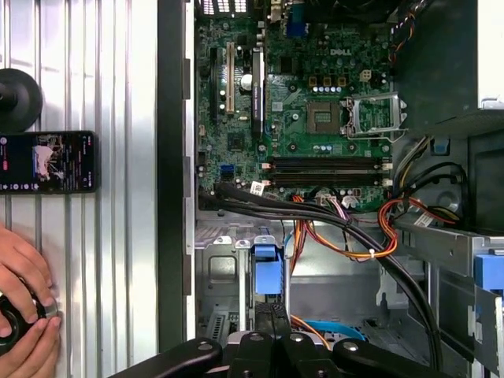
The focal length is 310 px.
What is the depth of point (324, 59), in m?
0.391
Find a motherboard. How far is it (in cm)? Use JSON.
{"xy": [277, 82], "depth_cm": 39.3}
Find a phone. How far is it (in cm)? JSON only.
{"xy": [42, 163], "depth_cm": 39.4}
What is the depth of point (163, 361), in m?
0.098
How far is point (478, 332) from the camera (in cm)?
23.9
